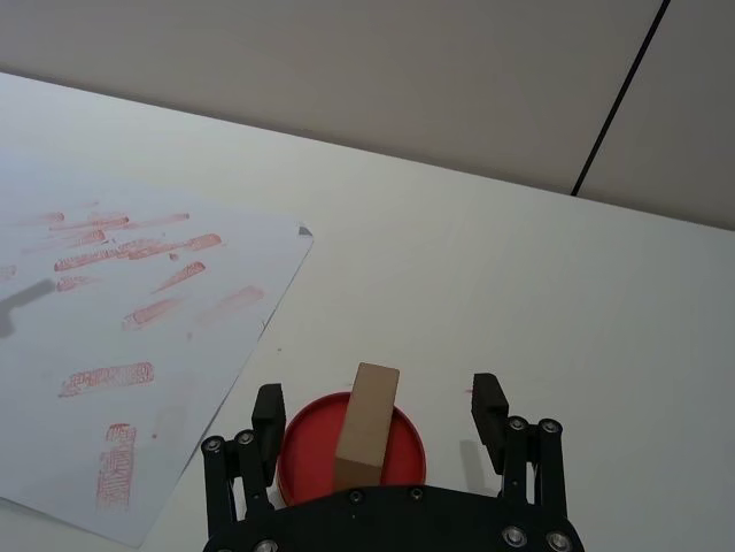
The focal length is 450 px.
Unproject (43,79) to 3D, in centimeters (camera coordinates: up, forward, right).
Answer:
(19.9, 45.4, -33.2)

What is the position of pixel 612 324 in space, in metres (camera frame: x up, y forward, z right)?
(-0.033, 0.302, 0.163)

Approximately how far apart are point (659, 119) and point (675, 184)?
64mm

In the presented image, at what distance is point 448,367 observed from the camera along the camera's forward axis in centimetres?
26.7

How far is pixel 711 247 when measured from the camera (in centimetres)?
36.8

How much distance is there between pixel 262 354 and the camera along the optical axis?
0.259m

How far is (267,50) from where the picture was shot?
1.285 feet

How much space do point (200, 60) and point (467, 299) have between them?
1.065 ft

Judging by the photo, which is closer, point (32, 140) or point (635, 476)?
point (635, 476)

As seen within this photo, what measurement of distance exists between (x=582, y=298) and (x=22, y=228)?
38.5 centimetres

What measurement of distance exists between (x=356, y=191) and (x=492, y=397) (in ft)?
0.781

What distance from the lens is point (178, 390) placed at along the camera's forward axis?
0.239 meters

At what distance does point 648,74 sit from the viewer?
1.132 ft

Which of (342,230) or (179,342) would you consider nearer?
(179,342)

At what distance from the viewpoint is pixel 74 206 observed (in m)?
0.318

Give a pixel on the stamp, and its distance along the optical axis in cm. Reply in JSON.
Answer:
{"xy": [368, 424], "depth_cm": 18.4}

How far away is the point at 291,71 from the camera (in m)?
0.399

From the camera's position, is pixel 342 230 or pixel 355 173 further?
pixel 355 173
